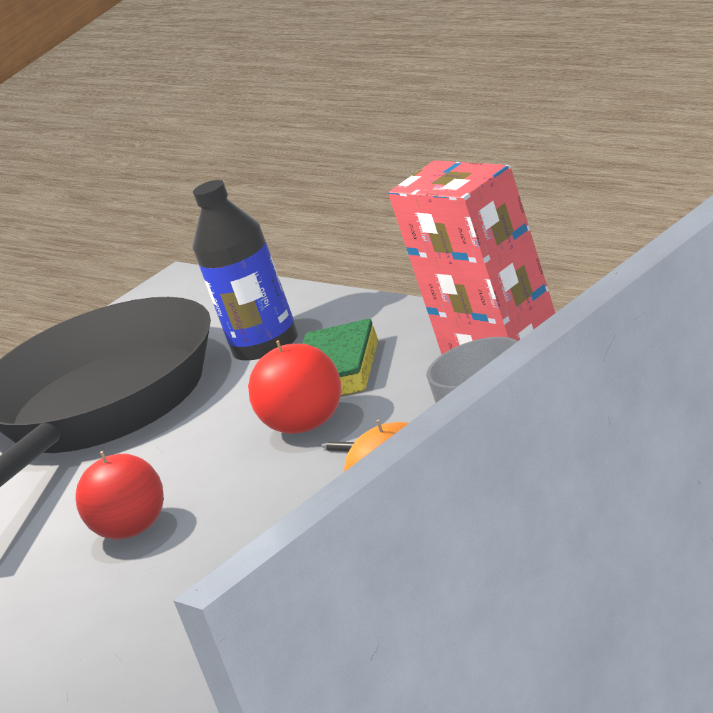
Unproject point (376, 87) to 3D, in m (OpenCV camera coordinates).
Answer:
(0.046, -0.629, 5.464)

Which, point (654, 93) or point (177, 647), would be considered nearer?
point (177, 647)

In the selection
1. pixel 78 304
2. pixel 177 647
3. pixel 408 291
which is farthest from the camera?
pixel 78 304

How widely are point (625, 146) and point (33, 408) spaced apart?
258.5 cm

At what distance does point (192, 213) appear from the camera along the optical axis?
5088 mm

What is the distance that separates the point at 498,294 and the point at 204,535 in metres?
0.324

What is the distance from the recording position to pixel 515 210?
1.995 meters

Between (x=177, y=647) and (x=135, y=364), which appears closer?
(x=177, y=647)

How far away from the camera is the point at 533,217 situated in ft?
14.676

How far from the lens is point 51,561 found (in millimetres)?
1965

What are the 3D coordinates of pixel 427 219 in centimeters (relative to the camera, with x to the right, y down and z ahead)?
(6.1, -11.7, 199.9)

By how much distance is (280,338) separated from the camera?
220.2 cm

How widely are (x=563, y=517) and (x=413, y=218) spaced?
91.4cm

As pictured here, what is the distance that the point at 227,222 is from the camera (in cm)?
215.9

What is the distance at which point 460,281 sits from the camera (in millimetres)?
2011

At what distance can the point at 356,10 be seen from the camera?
6.071 meters

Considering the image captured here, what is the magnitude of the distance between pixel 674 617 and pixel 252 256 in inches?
40.95
